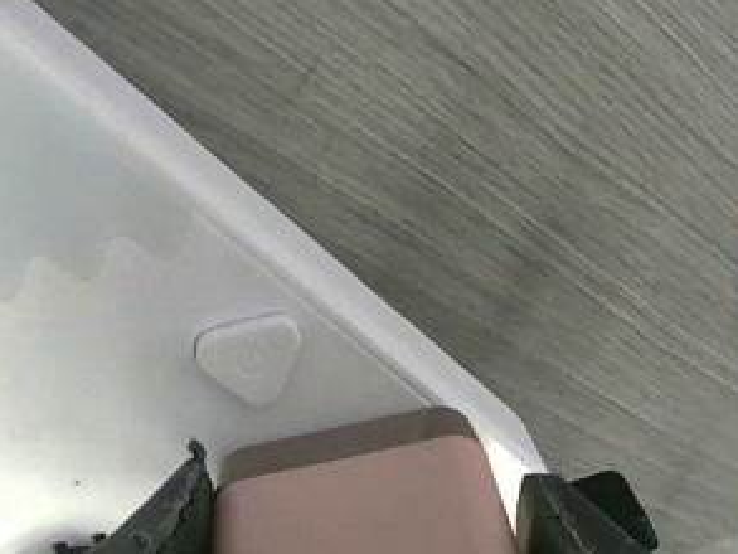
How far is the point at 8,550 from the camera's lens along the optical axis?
0.157 m

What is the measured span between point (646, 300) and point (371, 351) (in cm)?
17.5

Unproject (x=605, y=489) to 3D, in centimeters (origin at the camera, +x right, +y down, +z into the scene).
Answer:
(5.3, 4.7, 21.6)

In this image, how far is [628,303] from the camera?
29.8 cm

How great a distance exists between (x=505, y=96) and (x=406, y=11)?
0.119 ft

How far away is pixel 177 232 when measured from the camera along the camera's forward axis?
14.3cm

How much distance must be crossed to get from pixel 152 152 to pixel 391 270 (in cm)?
11.3

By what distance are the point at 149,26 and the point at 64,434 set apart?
0.292 feet

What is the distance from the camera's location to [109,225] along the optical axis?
14.1 centimetres

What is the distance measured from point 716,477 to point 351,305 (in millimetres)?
246

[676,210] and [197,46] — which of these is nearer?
[197,46]

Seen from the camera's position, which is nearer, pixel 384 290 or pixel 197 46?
pixel 197 46

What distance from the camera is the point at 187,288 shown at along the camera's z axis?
0.145m

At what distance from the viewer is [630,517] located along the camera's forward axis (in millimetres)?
209

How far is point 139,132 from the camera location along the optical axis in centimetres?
14.2

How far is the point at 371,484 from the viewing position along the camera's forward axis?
12.9cm

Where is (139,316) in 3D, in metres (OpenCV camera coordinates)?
(-0.033, 0.006, 0.145)

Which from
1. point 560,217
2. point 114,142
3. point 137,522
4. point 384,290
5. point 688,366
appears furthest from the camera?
point 688,366

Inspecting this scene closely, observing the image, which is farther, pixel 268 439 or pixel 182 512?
pixel 268 439

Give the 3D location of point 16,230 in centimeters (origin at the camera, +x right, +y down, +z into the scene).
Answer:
(-4.9, -0.6, 13.9)

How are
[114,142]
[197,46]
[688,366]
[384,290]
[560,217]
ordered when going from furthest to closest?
[688,366]
[560,217]
[384,290]
[197,46]
[114,142]

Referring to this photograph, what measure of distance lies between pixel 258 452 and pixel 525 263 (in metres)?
0.138

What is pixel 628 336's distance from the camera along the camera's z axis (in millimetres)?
302
